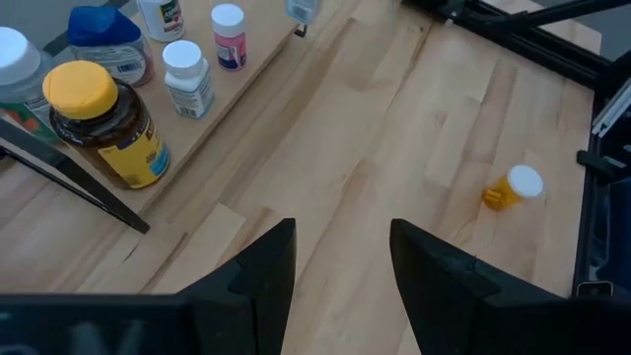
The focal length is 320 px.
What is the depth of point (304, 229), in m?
0.410
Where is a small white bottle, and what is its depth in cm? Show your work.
Position in the image: (187, 78)
Edge pixels: (182, 41), (193, 117)
Span in the image = √((193 − 182)² + (117 − 41)²) = 77 px
Actual span ≈ 8.7 cm
Distance from the camera = focal length × actual span / span in the image = 320 × 8.7 / 77 = 36.2 cm
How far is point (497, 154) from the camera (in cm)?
51.1
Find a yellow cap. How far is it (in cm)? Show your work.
Position in the image: (80, 88)
Edge pixels: (66, 63), (93, 116)
Span in the image = √((93 − 66)² + (116 − 63)²) = 59 px
Actual span ≈ 4.7 cm
Distance from the camera = focal length × actual span / span in the image = 320 × 4.7 / 59 = 25.5 cm
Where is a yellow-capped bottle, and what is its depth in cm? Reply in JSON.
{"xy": [102, 121], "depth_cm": 25.9}
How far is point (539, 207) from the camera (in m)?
0.483
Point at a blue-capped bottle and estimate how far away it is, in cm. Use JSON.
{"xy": [108, 42], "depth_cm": 33.7}
